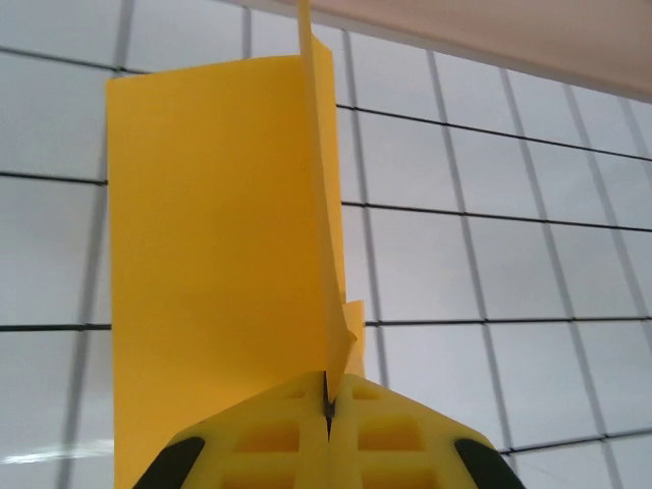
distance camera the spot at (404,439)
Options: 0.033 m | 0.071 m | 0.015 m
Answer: 0.071 m
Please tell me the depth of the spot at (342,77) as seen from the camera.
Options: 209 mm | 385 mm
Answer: 385 mm
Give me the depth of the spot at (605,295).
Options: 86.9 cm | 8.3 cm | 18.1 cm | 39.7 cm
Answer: 39.7 cm
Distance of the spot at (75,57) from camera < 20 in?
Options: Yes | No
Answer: Yes
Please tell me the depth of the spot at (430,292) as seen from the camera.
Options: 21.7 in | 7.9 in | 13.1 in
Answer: 13.1 in
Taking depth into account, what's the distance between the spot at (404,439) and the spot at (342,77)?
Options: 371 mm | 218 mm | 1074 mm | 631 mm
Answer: 371 mm
